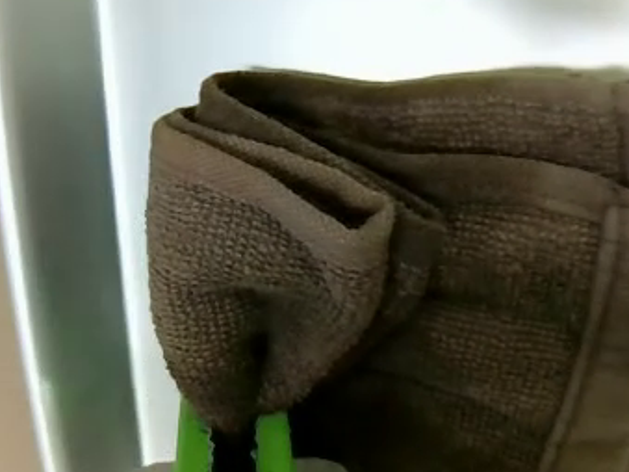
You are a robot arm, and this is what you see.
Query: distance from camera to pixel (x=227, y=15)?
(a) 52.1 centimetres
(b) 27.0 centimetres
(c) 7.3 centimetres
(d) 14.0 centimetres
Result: (d) 14.0 centimetres
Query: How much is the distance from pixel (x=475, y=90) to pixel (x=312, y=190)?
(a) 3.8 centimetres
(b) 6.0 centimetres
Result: (a) 3.8 centimetres
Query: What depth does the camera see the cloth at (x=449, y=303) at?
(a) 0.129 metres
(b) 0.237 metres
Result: (a) 0.129 metres
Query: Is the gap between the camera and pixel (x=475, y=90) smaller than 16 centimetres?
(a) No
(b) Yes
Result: (b) Yes
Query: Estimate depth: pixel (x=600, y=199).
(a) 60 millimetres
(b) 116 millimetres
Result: (b) 116 millimetres
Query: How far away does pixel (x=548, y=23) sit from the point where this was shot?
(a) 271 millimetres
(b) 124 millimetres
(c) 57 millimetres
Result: (b) 124 millimetres
